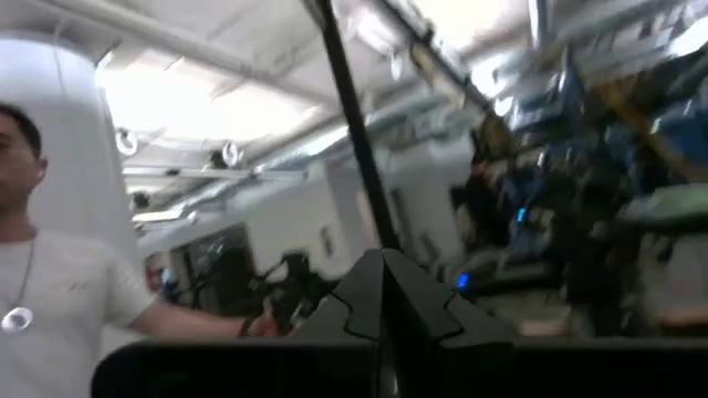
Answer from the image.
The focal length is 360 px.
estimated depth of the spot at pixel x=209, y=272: 5.26m
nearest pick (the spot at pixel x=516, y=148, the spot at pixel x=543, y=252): the spot at pixel x=543, y=252
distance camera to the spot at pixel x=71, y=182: 2.29m
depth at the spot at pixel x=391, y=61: 3.82m
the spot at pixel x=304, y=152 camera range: 5.09m
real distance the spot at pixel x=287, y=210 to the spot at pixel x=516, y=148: 3.24m
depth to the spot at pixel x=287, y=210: 5.38m
